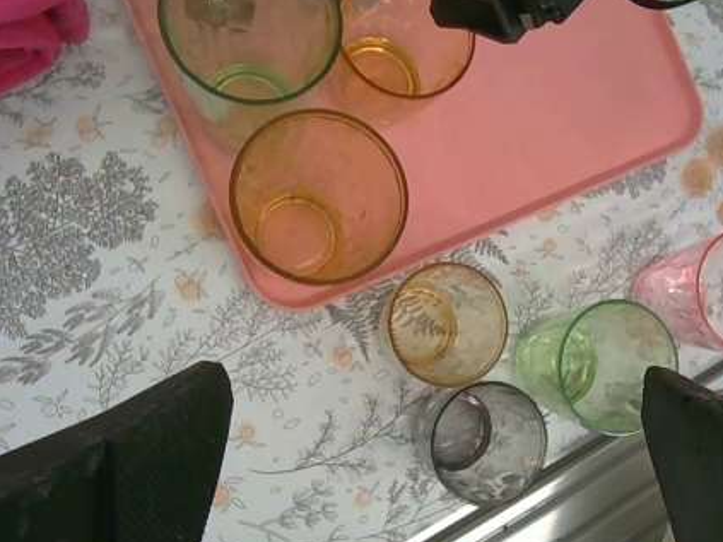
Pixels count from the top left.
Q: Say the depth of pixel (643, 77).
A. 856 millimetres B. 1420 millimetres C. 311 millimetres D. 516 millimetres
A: D.
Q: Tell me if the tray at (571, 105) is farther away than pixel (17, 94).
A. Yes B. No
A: A.
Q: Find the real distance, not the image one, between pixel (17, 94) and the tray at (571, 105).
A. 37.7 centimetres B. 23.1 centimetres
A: A.
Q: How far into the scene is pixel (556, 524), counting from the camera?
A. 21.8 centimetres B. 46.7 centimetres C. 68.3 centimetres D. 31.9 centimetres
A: B.
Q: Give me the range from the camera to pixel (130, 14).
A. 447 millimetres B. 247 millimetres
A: A.
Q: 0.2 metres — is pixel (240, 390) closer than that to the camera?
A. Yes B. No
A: B.
